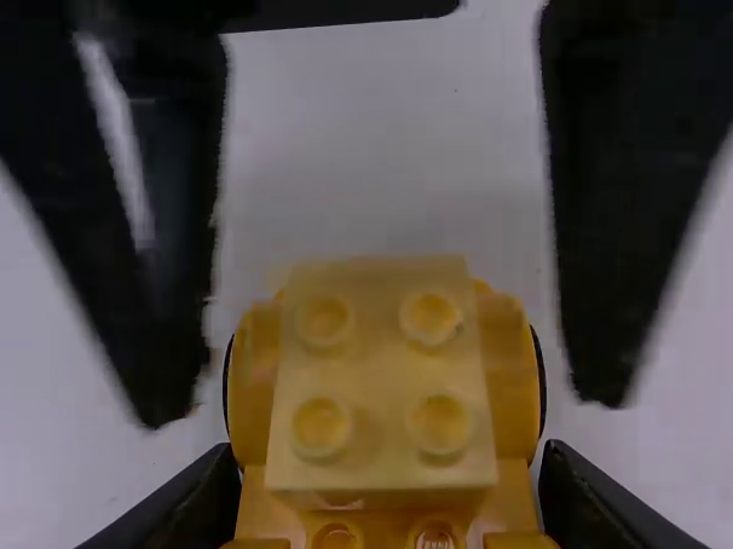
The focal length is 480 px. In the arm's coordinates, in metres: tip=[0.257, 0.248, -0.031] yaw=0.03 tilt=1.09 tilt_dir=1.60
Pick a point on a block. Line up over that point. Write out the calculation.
Block: pixel (382, 416)
Spot straight below the gripper: (392, 469)
Offset right in the image ≈ -0.002 m
Offset up in the image ≈ -0.001 m
Image right, in the arm's axes = (cos(yaw), sin(yaw)) = (cos(0.03), sin(0.03)) = (1.000, 0.030)
Image up, in the arm's axes = (-sin(yaw), cos(yaw)) = (-0.030, 1.000)
Move = offset right * image right + offset up * image up = -0.002 * (1.000, 0.030) + (-0.001) * (-0.030, 1.000) = (-0.002, -0.001) m
Target = tip + move = (0.257, 0.248) + (-0.002, -0.001) = (0.255, 0.247) m
Length of the move = sqrt((-0.002)^2 + (-0.001)^2) = 0.002 m
Lined up already (within 0.02 m)? 0.002 < 0.02, so yes
